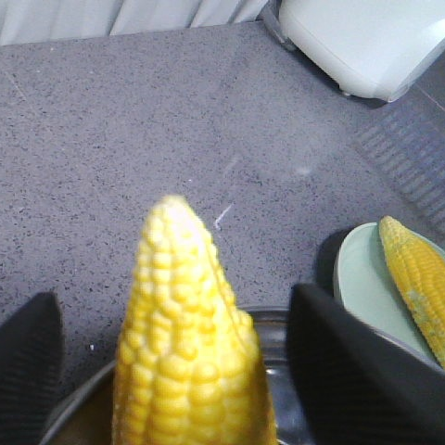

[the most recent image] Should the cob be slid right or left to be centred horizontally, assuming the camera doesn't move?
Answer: Left
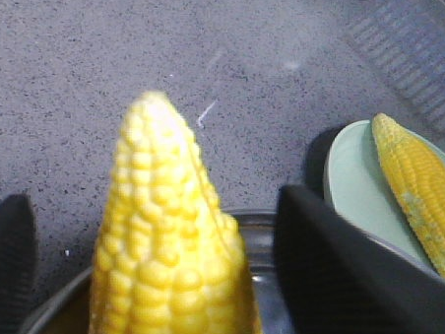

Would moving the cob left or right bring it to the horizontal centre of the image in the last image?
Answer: Left
